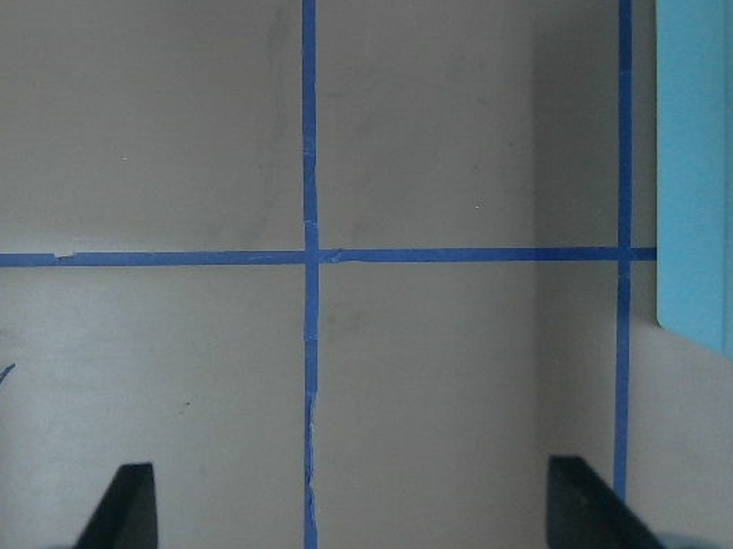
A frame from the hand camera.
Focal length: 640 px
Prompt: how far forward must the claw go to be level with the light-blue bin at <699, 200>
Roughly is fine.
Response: Projected onto the approach axis, the distance from the fingertips to the light-blue bin at <699, 200> comes to 28 cm.

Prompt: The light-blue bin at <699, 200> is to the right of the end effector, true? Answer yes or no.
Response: yes

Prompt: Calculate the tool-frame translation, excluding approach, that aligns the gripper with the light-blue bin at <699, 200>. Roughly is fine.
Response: To center the light-blue bin at <699, 200> on the tool axis, the gripper moves 26 cm to the right and 6 cm up.

